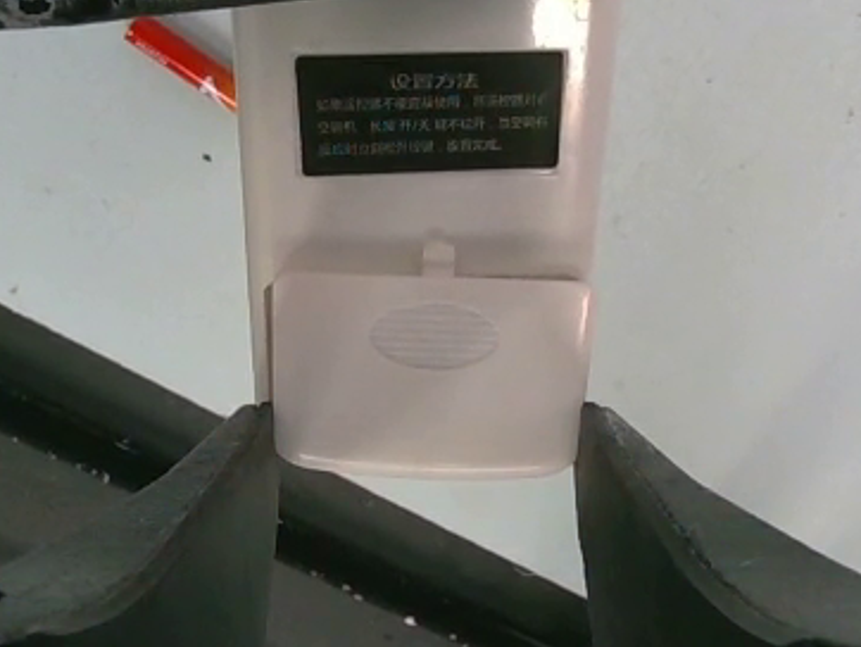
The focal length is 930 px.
Operator: I'm curious how wide the black label located at <429, 112> is. (Unit: m)
Robot: About 0.017 m
Operator: What's the distance to the black label located at <429, 112> from the camera position? (Unit: m)
Robot: About 0.132 m
Operator: Let me know the length of the black label located at <429, 112>. (Unit: m)
Robot: About 0.037 m
Operator: what's the real distance the black label located at <429, 112> to the battery cover located at <426, 365>
(Unit: m)
Robot: About 0.039 m
